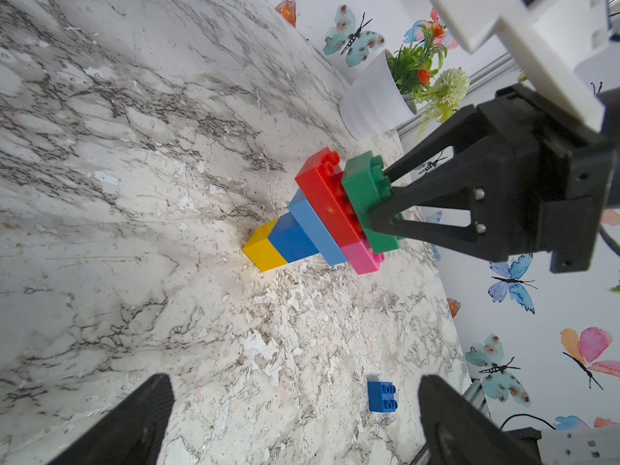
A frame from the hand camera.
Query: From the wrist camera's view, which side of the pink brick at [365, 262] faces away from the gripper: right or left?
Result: Right.
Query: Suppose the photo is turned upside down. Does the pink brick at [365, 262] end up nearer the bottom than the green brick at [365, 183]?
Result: No.
